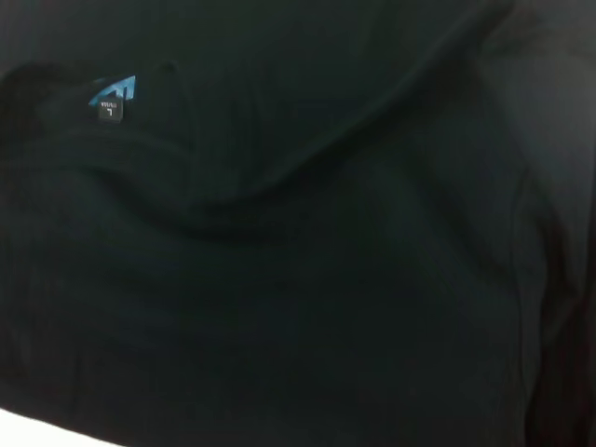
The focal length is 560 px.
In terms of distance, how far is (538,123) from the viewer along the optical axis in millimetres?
237

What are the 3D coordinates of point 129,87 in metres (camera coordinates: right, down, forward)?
(-0.104, -0.082, 0.340)

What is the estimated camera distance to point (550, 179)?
0.745 feet

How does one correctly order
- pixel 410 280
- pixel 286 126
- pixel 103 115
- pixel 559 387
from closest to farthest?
pixel 559 387, pixel 410 280, pixel 286 126, pixel 103 115

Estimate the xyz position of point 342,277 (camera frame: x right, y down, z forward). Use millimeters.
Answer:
(17, 23, 246)

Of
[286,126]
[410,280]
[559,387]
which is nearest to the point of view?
[559,387]

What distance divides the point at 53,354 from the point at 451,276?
0.203m

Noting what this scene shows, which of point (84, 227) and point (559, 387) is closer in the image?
point (559, 387)

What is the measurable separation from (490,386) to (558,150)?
98 mm

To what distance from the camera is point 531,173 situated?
0.231 metres

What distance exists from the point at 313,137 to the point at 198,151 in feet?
0.216

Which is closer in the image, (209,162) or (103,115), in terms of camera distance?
(209,162)

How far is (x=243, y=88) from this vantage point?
30.6 centimetres

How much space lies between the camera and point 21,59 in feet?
1.279

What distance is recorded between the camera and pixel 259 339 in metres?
0.252

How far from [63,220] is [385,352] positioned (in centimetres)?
20.1

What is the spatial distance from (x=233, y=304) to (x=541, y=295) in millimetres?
132

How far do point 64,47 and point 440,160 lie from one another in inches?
10.55

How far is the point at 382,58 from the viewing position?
0.279 metres

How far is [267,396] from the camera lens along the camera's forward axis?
9.47 inches

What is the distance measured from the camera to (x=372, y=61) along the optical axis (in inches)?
11.02

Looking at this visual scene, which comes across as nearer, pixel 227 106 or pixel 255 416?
pixel 255 416

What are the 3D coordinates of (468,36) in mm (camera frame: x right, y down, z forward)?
(77, -87, 265)
